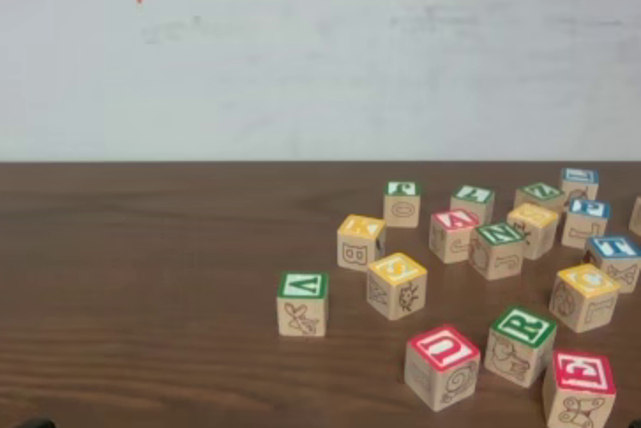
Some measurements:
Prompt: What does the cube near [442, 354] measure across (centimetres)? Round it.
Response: Approx. 4 cm.

